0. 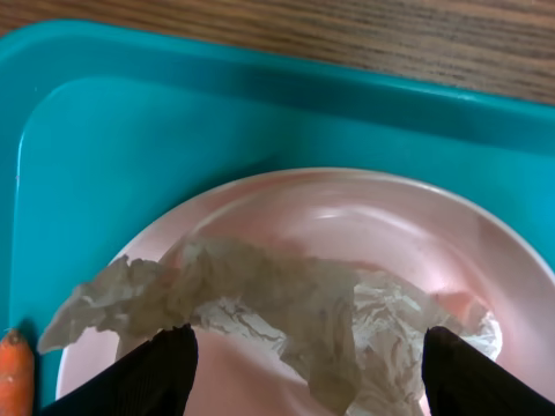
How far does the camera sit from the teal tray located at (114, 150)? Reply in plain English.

Its depth is about 5.6 inches.

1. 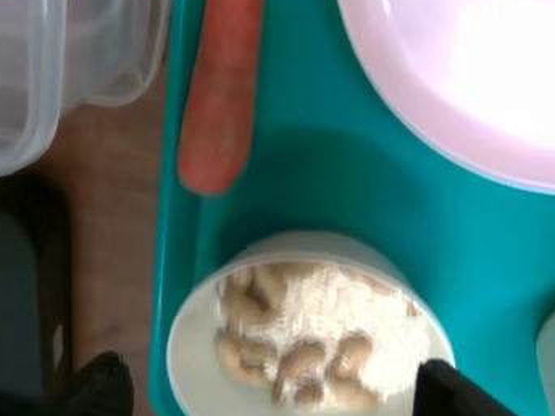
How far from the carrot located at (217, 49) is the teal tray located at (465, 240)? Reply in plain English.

Around 5.3 inches, point to point.

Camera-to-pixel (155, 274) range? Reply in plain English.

It's roughly 9.8 inches from the lens.

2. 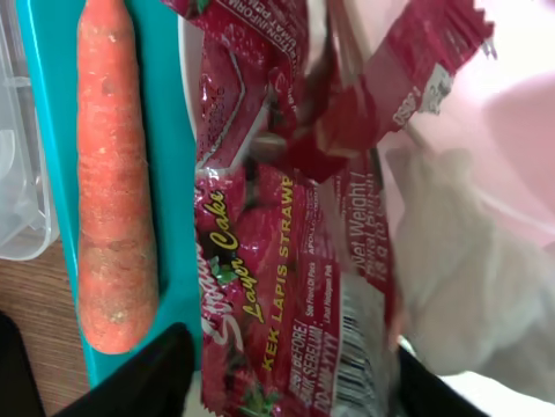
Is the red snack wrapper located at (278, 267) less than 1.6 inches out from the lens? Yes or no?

No.

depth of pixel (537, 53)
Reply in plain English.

3.6 inches or so.

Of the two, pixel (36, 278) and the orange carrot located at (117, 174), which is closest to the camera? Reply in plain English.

The orange carrot located at (117, 174) sits closer.

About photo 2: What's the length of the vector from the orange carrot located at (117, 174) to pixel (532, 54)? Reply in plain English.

Just about 4.7 inches.

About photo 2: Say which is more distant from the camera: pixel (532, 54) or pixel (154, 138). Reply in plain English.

It's pixel (154, 138).

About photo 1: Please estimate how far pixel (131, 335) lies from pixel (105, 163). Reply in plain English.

Just about 4.0 inches.

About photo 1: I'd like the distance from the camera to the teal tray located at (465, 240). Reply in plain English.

About 9.2 inches from the camera.

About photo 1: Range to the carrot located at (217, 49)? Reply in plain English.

It's roughly 7.5 inches from the lens.

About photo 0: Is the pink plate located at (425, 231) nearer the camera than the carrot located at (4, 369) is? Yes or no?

Yes.

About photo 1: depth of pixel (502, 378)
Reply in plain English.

Maybe 10.4 inches.

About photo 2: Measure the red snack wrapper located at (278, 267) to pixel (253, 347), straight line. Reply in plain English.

About 0.9 inches apart.

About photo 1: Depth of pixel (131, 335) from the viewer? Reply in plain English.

Maybe 11.4 inches.

